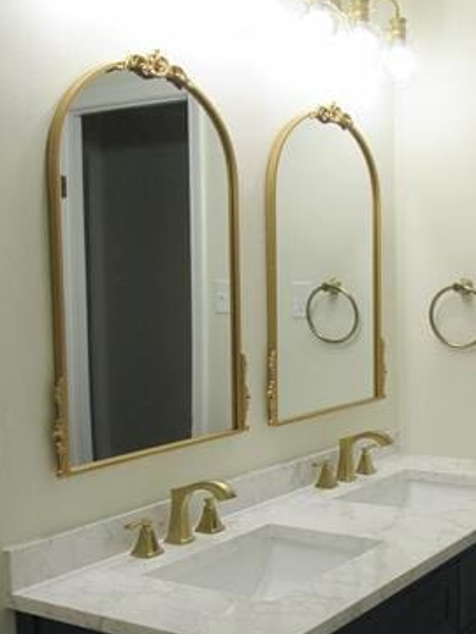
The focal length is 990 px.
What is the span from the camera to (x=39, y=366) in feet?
6.08

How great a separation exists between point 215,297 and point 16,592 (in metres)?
0.81

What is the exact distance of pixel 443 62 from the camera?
2.89 m

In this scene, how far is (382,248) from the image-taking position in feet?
9.58

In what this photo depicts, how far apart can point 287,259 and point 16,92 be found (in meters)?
0.90

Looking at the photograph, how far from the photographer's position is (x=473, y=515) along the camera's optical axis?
2219 mm

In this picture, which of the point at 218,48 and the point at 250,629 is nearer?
the point at 250,629

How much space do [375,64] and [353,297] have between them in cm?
68

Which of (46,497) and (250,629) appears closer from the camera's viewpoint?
(250,629)

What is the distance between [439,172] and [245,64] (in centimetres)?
80

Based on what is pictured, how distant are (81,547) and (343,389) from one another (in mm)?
1044

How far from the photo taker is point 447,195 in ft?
9.51

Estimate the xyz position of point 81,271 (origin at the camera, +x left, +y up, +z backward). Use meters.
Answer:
(0.30, 0.09, -1.93)

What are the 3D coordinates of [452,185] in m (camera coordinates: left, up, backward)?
(-0.63, 0.38, -2.89)

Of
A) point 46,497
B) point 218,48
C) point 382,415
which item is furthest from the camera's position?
point 382,415

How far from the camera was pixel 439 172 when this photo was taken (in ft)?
9.55

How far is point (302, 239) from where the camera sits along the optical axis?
2574mm

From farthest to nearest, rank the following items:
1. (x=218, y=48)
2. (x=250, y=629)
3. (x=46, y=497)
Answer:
(x=218, y=48) > (x=46, y=497) > (x=250, y=629)

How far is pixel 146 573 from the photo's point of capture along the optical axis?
189 cm

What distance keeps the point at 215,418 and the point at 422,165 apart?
112 cm

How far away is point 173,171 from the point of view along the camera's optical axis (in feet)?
7.11

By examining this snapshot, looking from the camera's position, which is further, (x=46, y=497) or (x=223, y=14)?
(x=223, y=14)

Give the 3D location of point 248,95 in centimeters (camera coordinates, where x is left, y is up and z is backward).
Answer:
(-3, 52, -240)
